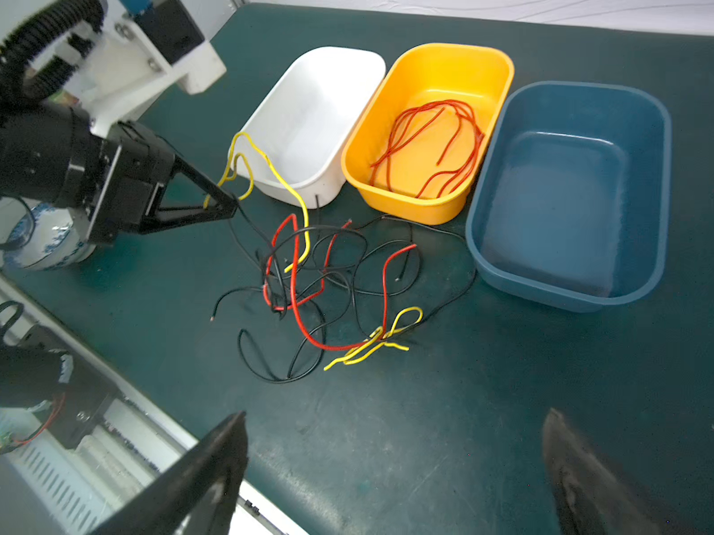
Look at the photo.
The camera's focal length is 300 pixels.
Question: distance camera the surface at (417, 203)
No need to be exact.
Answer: Roughly 31 cm.

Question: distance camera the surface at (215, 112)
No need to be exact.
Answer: Roughly 61 cm.

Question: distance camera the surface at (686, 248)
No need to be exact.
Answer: Roughly 27 cm.

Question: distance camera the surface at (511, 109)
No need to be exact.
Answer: Roughly 33 cm.

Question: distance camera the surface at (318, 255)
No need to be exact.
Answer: Roughly 41 cm.

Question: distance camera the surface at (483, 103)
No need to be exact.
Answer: Roughly 41 cm.

